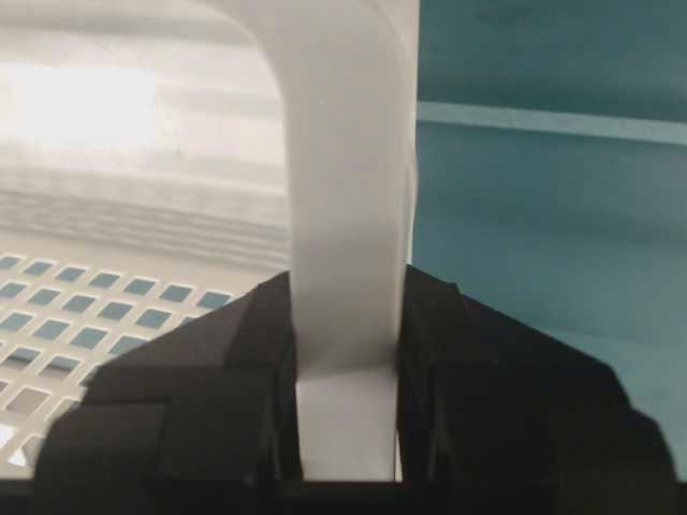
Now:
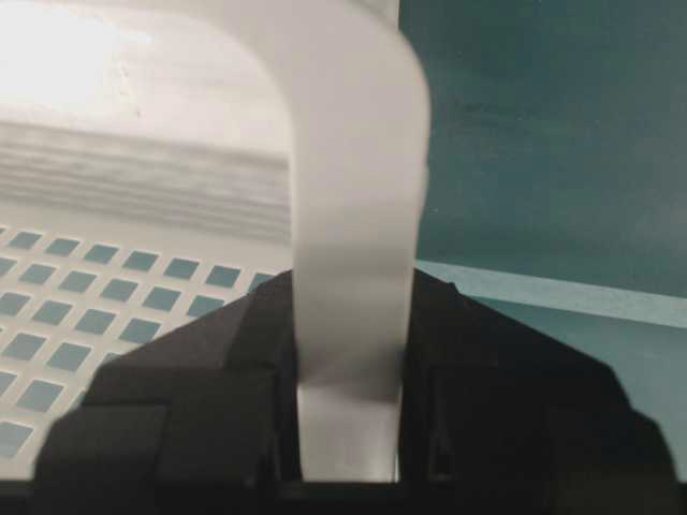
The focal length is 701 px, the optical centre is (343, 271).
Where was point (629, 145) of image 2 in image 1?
[609, 30]
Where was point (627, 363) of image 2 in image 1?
[617, 171]
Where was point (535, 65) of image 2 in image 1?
out of view
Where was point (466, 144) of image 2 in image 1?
[525, 33]
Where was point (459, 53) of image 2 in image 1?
out of view
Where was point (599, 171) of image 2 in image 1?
[595, 45]
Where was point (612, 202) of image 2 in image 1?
[602, 64]
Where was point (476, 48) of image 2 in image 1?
out of view
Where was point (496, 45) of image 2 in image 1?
out of view
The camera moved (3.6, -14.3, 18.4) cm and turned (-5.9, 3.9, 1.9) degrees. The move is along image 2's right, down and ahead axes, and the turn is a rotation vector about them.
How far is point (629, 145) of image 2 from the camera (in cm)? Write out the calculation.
Match in image 1: (609, 30)
Lens distortion: small
Without the rotation = (609, 30) rotated by (5.9, -3.9, -1.9) degrees = (556, -55)
Shift in y = -55 − 145 = -200 px
Pixels from centre = -55 − 271 = -326 px
Depth = (focal length × move down − pixels from centre × move ahead) ÷ shift = (701 × (-14.3) − (-326) × 18.4) ÷ (-200) = (-10024.3 − (-5998.4)) ÷ (-200) = -4025.9 ÷ (-200) = 20.1 cm
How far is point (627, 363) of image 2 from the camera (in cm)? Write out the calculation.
Match in image 1: (617, 171)
Lens distortion: small
Without the rotation = (617, 171) rotated by (5.9, -3.9, -1.9) degrees = (564, 91)
Shift in y = 91 − 363 = -272 px
Pixels from centre = 91 − 271 = -180 px
Depth = (focal length × move down − pixels from centre × move ahead) ÷ shift = (701 × (-14.3) − (-180) × 18.4) ÷ (-272) = (-10024.3 − (-3312)) ÷ (-272) = -6712.3 ÷ (-272) = 24.7 cm
